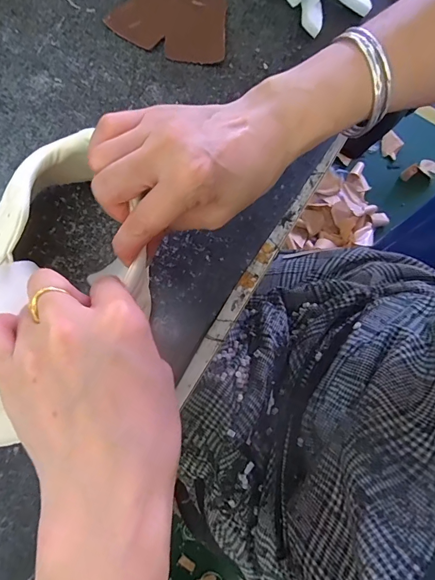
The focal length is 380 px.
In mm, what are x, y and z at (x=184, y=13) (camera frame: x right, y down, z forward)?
(-30, -243, 330)

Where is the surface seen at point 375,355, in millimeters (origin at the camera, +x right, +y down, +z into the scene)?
(126, 52, 315)

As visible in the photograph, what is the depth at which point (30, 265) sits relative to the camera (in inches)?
8.91

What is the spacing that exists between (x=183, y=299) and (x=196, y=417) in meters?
0.13

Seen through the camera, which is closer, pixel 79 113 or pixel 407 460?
pixel 407 460

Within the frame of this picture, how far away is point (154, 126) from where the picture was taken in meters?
0.20

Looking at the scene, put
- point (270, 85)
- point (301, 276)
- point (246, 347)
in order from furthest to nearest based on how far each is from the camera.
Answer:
1. point (301, 276)
2. point (246, 347)
3. point (270, 85)

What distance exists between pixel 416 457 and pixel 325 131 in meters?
0.20

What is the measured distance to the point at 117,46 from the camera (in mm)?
320

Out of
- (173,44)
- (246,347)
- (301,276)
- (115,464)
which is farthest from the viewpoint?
(301,276)

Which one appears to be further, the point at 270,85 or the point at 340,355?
the point at 340,355

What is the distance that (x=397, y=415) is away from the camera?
0.26 m

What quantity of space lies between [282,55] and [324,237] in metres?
0.79

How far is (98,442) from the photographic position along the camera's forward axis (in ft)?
0.47

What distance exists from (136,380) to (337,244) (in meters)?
0.99

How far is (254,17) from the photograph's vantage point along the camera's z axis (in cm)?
33.9

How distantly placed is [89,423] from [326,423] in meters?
0.22

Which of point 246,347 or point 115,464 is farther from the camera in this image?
point 246,347

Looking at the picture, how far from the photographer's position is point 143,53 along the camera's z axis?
0.32m

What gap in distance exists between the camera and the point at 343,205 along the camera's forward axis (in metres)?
1.10

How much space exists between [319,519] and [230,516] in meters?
0.12

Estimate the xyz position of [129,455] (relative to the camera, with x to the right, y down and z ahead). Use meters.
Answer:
(-0.035, 0.065, 0.146)

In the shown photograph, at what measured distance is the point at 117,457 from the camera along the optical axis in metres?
0.14
